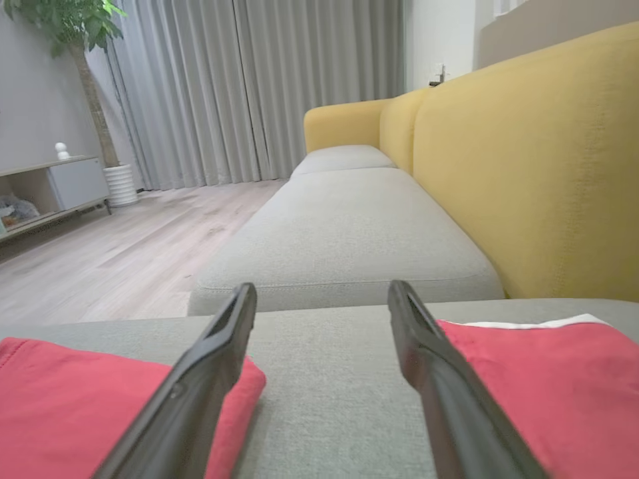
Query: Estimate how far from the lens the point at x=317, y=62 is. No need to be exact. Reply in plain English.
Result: Looks like 330 cm.
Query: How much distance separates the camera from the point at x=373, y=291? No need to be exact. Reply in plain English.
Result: It's 52 cm away.
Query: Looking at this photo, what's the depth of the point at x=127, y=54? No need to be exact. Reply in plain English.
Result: Roughly 336 cm.
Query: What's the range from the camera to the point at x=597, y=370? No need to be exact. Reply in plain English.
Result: Estimated at 21 cm.
